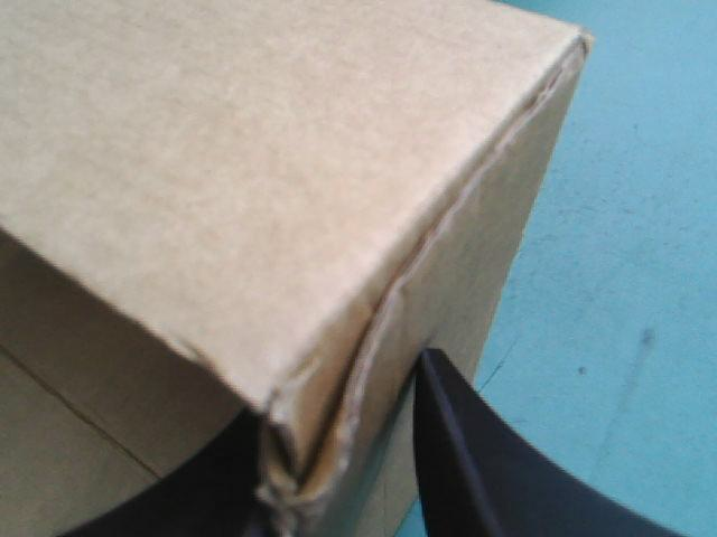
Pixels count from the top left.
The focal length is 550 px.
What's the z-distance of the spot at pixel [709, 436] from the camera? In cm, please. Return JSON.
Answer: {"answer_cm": 24.4}
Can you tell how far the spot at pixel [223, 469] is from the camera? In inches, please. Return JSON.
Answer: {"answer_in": 2.9}
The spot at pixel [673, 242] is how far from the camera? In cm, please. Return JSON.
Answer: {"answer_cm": 30.3}
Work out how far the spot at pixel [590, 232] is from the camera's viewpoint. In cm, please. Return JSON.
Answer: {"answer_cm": 30.7}
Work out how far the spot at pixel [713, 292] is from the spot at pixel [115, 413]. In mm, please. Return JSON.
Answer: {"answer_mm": 288}
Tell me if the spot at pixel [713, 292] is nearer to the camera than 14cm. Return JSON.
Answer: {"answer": false}
